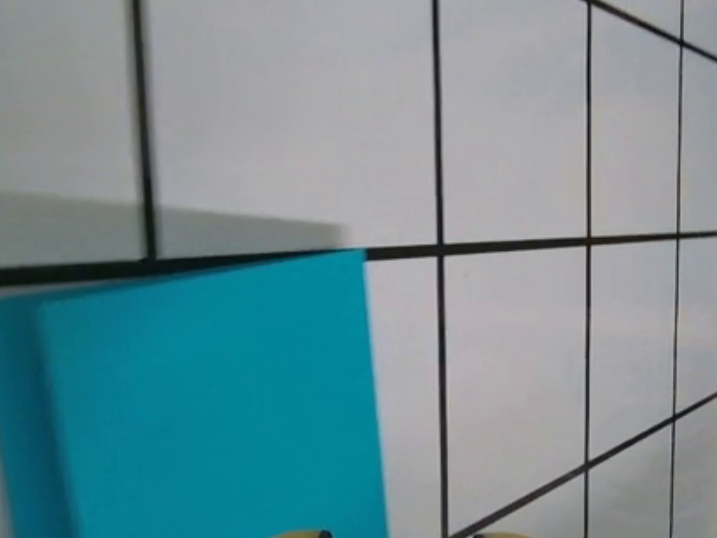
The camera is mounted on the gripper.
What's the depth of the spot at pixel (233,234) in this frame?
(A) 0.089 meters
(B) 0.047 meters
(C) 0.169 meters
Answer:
C
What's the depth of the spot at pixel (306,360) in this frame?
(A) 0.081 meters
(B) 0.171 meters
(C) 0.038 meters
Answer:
B
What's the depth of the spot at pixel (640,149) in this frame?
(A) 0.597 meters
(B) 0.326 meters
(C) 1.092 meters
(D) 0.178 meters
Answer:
B
